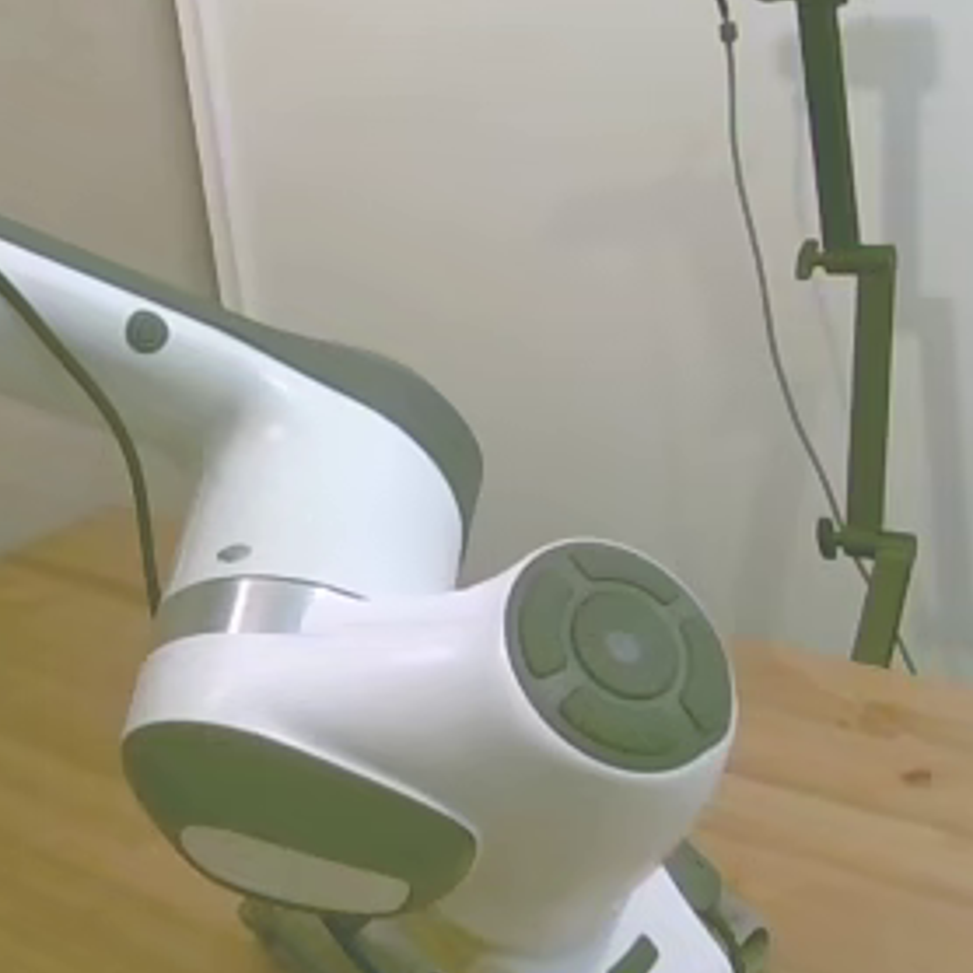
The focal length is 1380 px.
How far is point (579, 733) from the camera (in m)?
0.36
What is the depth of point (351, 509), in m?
0.43
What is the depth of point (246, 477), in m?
0.45
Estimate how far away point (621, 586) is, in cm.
38.9
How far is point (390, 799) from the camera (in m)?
0.39
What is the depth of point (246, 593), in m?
0.41
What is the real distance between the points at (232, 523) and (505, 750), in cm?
11.4
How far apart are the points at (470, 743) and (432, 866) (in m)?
0.04
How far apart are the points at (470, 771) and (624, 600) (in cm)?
6.4
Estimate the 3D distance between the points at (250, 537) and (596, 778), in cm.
12.6
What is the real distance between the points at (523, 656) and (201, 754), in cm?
9.6
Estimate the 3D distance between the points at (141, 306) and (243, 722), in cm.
13.7
